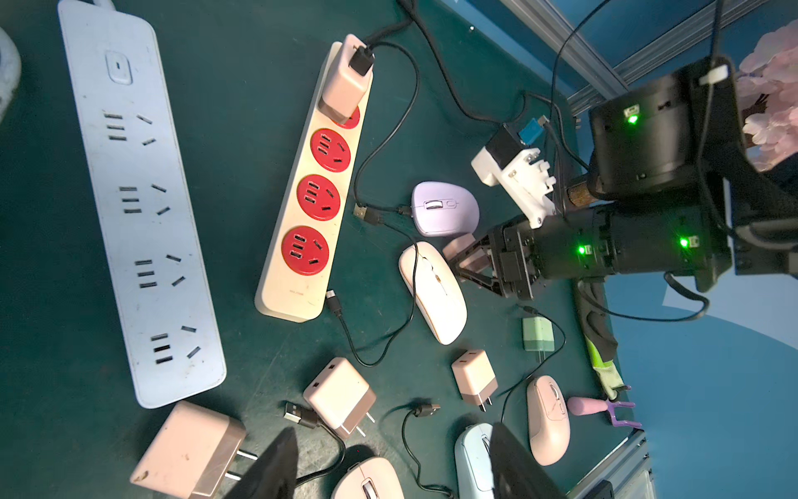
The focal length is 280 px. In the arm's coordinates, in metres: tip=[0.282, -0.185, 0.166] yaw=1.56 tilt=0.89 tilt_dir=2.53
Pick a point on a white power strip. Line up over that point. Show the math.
White power strip: at (138, 194)
Where the gripper would land: (282, 379)
Gap right in the picture ≈ -0.097 m
Gap up in the picture ≈ 0.107 m
Picture right, in the arm's axes = (cos(yaw), sin(yaw)) = (cos(1.56), sin(1.56)) = (0.011, 1.000)
Picture up, in the arm's axes = (-sin(yaw), cos(yaw)) = (-1.000, 0.011)
Move = gap right · picture right + gap up · picture up = -0.097 · (0.011, 1.000) + 0.107 · (-1.000, 0.011) = (-0.108, -0.096) m
Goal = tip + move = (0.282, -0.185) + (-0.108, -0.096) = (0.174, -0.281) m
Length of the move = √((-0.108)² + (-0.096)²) = 0.144 m
Already lined up (within 0.02 m)? 0.144 ≥ 0.02, so no
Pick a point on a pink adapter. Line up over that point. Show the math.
Pink adapter: at (345, 87)
Where the gripper would land: (282, 379)
Gap right in the picture ≈ 0.012 m
Gap up in the picture ≈ 0.205 m
Picture right, in the arm's axes = (cos(yaw), sin(yaw)) = (cos(1.56), sin(1.56)) = (0.011, 1.000)
Picture up, in the arm's axes = (-sin(yaw), cos(yaw)) = (-1.000, 0.011)
Move = gap right · picture right + gap up · picture up = 0.012 · (0.011, 1.000) + 0.205 · (-1.000, 0.011) = (-0.205, 0.014) m
Goal = tip + move = (0.282, -0.185) + (-0.205, 0.014) = (0.077, -0.171) m
Length of the move = √((-0.205)² + 0.014²) = 0.205 m
Already lined up (within 0.02 m)? 0.205 ≥ 0.02, so no
